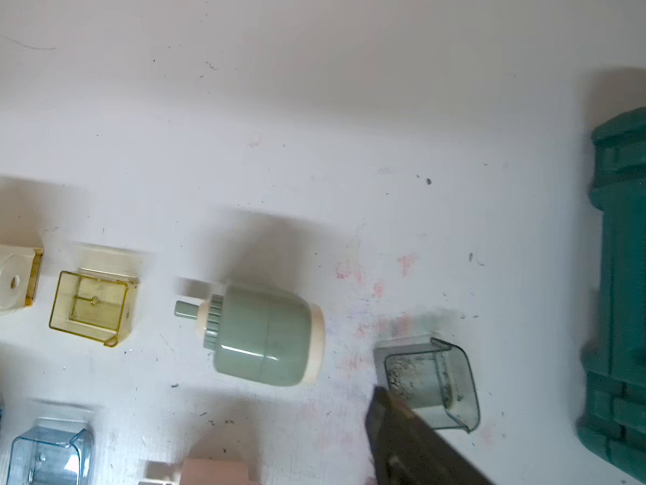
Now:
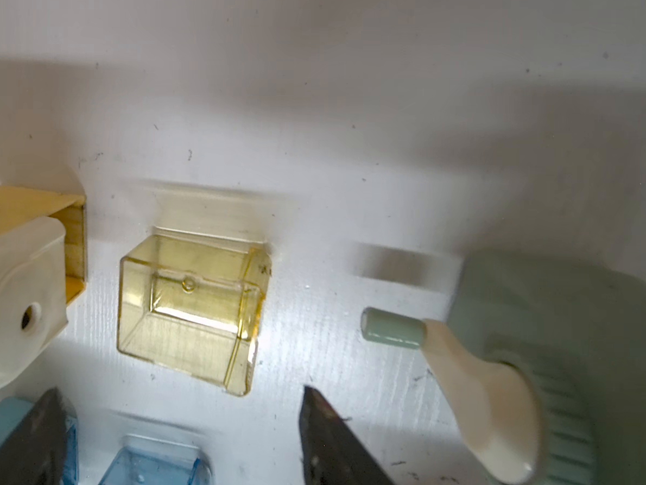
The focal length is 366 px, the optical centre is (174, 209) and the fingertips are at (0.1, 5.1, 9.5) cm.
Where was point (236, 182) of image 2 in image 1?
[124, 245]
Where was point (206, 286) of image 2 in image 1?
[103, 303]
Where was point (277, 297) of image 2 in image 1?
[140, 309]
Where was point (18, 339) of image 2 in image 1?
[8, 292]
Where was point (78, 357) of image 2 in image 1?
[15, 358]
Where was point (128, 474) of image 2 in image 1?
[37, 436]
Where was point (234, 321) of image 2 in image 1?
[116, 324]
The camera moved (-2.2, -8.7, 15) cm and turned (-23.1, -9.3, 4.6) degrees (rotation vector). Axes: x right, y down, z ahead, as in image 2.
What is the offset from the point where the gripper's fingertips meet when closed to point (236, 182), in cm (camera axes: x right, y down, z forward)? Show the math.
Match in image 1: (124, 245)
Lens distortion: small, but non-square pixels can throw off triangulation
Depth by eye ≈ 15.7 cm
Right of the camera = (x - centre x) × depth / focal length = (236 - 174) × 15.7 / 366 = 2.7 cm
Down from the camera = (y - centre y) × depth / focal length = (182 - 209) × 15.7 / 366 = -1.2 cm
From the fingertips = (right, down, depth) - fingertips = (2.7, -1.2, 15.7) - (0.1, 5.1, 9.5) = (2.6, -6.3, 6.2) cm
Is that point where the fingertips would close? no
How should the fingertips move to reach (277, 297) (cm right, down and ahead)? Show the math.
Match in image 1: (140, 309)
Lens distortion: small
With the camera's turn undone = (140, 309) rotated by (23.1, 9.3, -4.6) degrees = (202, 158)
Disparity in y = 158 - 297 = -139 px
Pixels from centre = 158 - 209 = -51 px
Depth = (focal length × move down - pixels from centre × move ahead) / disparity = (366 × (-8.7) - (-51) × 15) / (-139) = (-3184.2 - (-765)) / (-139) = -2419.2 / (-139) = 17.4 cm
Right of the camera ≈ 4.9 cm
Down from the camera ≈ 3.9 cm
From the fingertips = (right, down, depth) - fingertips = (4.9, 3.9, 17.4) - (0.1, 5.1, 9.5) = (4.8, -1.2, 7.9) cm
Is that point where the fingertips would close? no
